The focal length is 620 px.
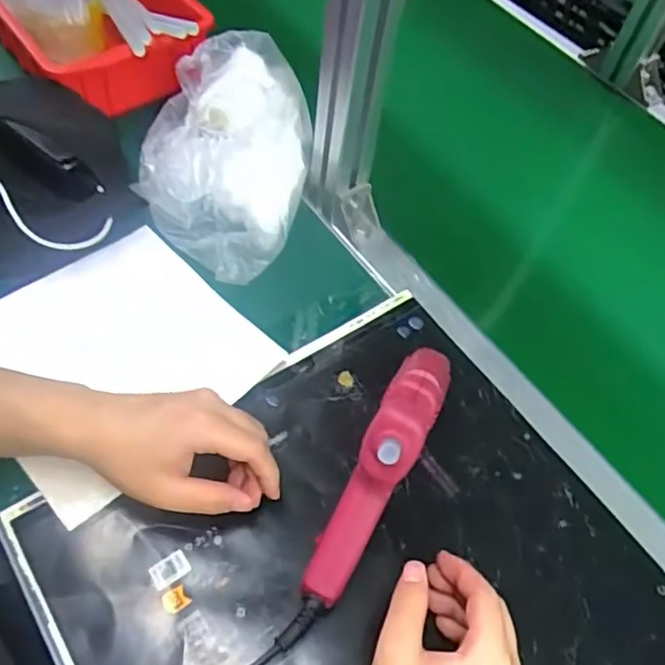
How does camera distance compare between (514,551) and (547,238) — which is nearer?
(514,551)

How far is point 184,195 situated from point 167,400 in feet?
0.73

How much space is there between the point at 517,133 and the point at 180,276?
1.852 ft

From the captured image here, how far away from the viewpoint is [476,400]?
496mm

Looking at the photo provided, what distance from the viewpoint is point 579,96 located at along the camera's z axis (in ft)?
2.65

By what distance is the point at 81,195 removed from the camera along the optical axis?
0.55 m

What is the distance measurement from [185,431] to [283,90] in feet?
1.10

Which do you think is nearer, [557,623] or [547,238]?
[557,623]

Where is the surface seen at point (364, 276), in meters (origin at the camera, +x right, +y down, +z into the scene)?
(0.029, -0.049, 0.553)

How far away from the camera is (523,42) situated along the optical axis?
853 millimetres

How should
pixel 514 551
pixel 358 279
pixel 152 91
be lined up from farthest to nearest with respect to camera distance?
pixel 152 91 → pixel 358 279 → pixel 514 551

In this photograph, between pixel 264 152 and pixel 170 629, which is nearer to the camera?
pixel 170 629

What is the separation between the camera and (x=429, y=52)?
92.3 cm

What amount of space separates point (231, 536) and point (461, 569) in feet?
0.51

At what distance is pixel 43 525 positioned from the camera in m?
0.42

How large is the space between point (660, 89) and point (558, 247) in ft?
0.79

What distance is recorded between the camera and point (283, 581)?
41.3 cm

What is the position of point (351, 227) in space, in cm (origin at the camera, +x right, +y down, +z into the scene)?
(1.7, -9.8, 58.5)

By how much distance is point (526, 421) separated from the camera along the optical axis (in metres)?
0.49

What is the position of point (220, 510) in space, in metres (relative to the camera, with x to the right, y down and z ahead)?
(-0.072, 0.114, 0.400)

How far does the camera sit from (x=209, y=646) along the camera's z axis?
38.8cm

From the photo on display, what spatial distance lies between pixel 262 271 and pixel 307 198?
102 millimetres

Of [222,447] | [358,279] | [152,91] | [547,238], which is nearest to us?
[222,447]
